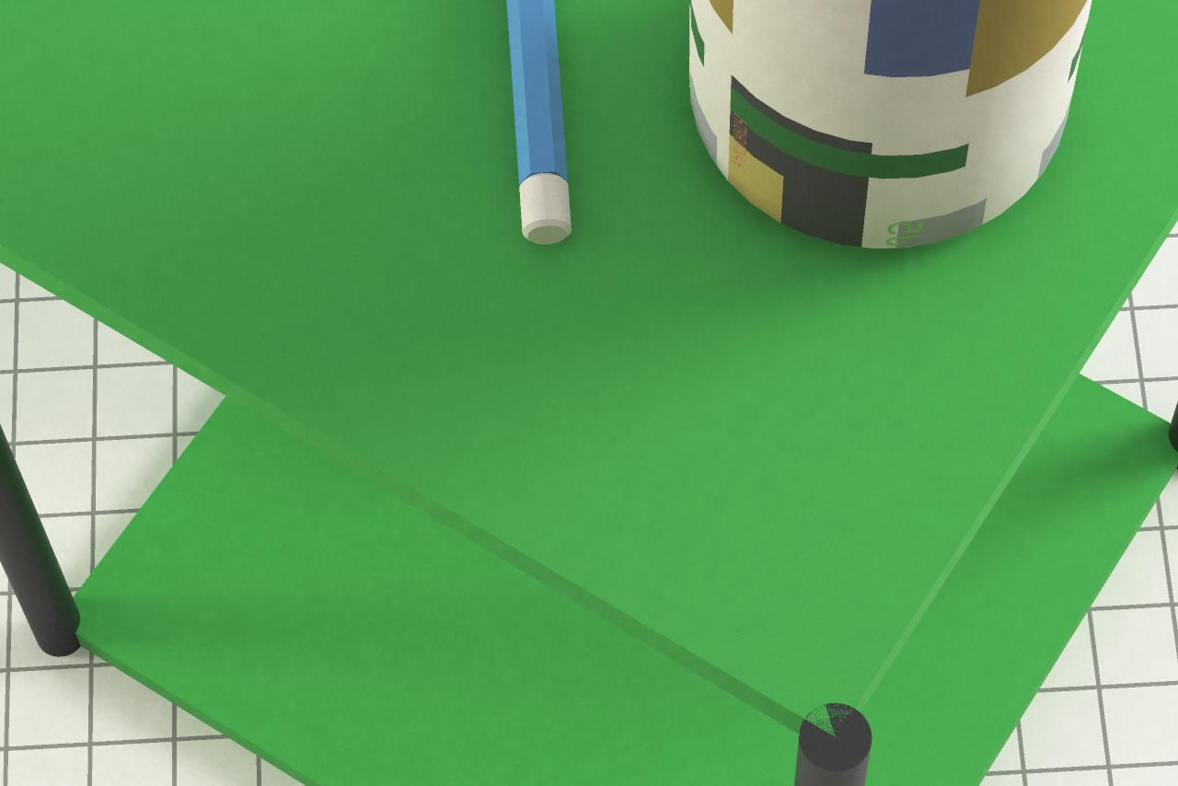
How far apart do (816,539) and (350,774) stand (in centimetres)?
29.1

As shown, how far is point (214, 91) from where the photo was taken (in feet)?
2.375

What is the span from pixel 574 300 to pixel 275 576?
0.282 metres

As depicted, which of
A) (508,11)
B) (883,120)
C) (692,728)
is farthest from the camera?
(692,728)

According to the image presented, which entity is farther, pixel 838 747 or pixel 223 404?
pixel 223 404

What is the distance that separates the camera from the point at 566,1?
0.732 metres

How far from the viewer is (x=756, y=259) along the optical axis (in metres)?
0.704

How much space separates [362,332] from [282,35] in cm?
7.4

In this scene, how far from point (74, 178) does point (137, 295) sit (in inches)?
1.26

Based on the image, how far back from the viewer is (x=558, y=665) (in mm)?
946

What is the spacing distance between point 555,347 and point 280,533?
286 millimetres

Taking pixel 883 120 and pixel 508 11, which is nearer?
pixel 883 120

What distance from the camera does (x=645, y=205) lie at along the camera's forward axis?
710 millimetres

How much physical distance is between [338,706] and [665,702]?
0.299ft

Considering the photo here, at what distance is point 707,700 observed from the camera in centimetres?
94.1

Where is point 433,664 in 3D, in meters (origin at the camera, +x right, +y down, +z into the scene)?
(-0.044, 0.076, 0.947)

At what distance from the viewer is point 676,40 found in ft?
2.385

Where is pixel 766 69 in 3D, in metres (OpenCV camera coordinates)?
(0.034, -0.062, 0.652)

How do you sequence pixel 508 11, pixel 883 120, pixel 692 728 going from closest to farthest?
pixel 883 120 < pixel 508 11 < pixel 692 728

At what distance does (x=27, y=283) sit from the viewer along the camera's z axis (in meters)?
1.013

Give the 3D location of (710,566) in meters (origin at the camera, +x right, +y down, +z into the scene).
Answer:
(0.024, 0.034, 0.674)

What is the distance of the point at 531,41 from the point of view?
716 mm

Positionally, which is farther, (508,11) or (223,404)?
(223,404)
